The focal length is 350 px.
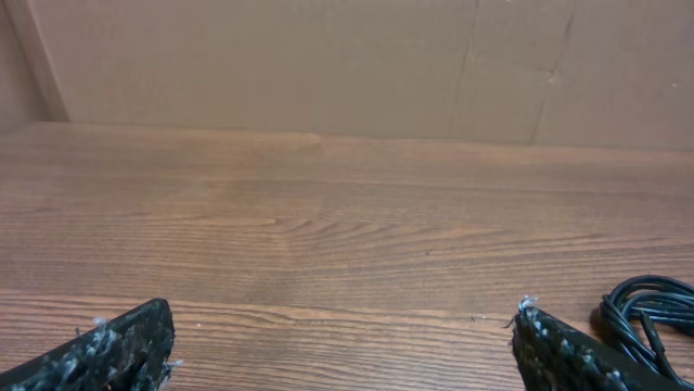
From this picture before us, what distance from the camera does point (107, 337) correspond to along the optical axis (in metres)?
0.070

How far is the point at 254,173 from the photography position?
1.611 feet

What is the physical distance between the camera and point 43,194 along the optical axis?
0.430m

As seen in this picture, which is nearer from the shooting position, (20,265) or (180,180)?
(20,265)

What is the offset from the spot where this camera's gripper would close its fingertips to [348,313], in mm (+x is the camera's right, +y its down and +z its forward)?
(1, 64, 200)

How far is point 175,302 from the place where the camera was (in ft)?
0.977

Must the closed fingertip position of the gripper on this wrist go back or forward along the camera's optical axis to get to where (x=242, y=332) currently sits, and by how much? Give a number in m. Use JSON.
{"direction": "forward", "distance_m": 0.180}

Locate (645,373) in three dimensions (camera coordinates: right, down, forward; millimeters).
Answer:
(52, 31, 61)

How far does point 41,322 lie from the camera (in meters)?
0.277

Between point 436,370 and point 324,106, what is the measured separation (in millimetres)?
452

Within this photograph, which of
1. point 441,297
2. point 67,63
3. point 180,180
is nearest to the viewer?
point 441,297

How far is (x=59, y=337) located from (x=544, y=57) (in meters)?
0.678

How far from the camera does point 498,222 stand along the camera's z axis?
0.411 meters

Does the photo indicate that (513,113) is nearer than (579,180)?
No

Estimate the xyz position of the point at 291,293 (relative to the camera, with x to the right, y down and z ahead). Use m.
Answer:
(-0.050, 0.086, 0.310)

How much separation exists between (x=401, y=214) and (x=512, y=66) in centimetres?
32.8

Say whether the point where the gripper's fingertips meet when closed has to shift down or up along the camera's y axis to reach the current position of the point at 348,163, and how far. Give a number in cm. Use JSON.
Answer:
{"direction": "up", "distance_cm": 8.2}

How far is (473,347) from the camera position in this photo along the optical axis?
0.271 m

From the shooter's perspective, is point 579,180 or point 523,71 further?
point 523,71

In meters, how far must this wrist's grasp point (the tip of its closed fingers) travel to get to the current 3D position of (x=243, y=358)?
0.198

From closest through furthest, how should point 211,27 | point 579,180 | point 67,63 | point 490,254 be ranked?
point 490,254 → point 579,180 → point 211,27 → point 67,63

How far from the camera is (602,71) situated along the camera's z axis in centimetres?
55.2

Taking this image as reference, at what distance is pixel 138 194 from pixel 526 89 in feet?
1.946

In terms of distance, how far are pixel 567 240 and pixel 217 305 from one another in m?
0.366

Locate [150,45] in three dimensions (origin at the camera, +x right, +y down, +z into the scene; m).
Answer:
(-0.314, -0.239, 0.553)

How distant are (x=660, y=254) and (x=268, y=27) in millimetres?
579

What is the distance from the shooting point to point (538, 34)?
1.733ft
